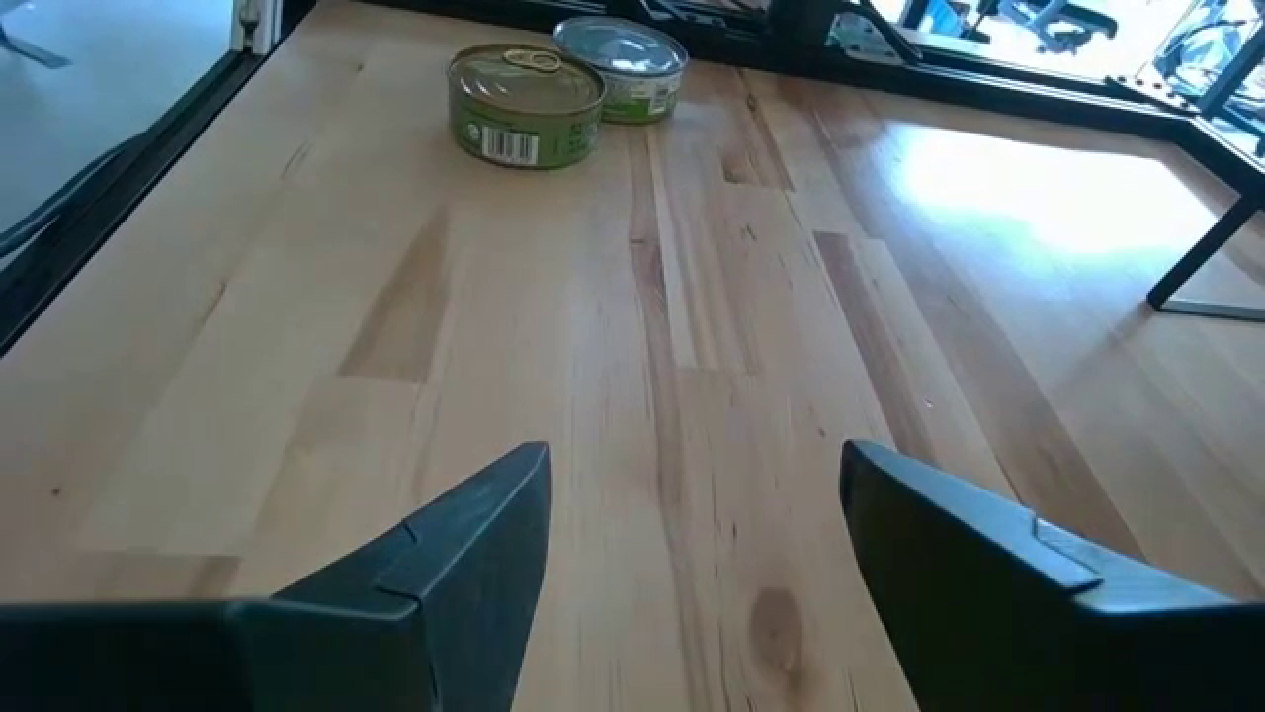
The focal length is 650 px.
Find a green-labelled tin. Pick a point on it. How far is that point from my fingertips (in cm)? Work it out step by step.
Where the fingertips would meet: at (708, 466), depth: about 10.9 cm
Green-labelled tin: at (524, 91), depth: about 33.9 cm
Ahead = object depth - fingertip depth = 33.9 - 10.9 = 23.0 cm
Right of the fingertips: about -7.5 cm
Down from the fingertips: about -15.9 cm
Distance = sqrt(ahead^2 + right^2 + down^2) = sqrt(23.0^2 + (-7.5)^2 + (-15.9)^2) = 28.9 cm
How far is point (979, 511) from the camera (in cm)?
7.8
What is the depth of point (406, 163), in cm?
32.9
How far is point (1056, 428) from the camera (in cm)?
28.1
